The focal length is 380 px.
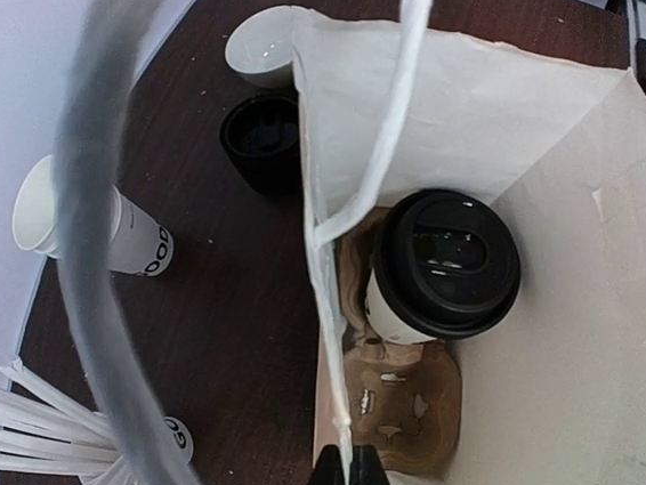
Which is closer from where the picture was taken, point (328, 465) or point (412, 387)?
point (328, 465)

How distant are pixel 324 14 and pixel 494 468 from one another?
22.12 inches

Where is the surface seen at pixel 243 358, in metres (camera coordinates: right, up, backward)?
(-0.081, -0.117, -0.373)

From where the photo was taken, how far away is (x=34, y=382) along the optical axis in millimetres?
215

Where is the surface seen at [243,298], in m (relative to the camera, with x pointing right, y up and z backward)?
(-0.083, -0.058, -0.391)

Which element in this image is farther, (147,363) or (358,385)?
(147,363)

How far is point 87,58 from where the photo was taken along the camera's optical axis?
46.4 cm

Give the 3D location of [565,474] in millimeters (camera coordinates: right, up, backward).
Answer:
(109, -104, -127)

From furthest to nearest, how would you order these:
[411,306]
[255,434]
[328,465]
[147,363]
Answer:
[147,363]
[255,434]
[411,306]
[328,465]

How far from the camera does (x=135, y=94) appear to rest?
21.31 inches

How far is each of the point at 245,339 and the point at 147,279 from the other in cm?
15.3

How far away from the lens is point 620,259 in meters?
0.12

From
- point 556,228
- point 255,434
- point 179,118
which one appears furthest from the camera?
point 179,118

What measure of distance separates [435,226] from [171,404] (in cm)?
34.5

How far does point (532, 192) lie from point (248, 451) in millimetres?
343

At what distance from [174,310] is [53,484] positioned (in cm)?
35.4

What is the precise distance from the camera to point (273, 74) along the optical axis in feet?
1.32

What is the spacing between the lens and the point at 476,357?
23.6 centimetres

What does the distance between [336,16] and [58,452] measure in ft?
1.99

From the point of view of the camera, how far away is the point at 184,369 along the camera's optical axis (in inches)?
15.17

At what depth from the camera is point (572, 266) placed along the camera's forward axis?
0.15 meters

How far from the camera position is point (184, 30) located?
56.2cm

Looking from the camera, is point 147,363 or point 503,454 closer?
point 503,454
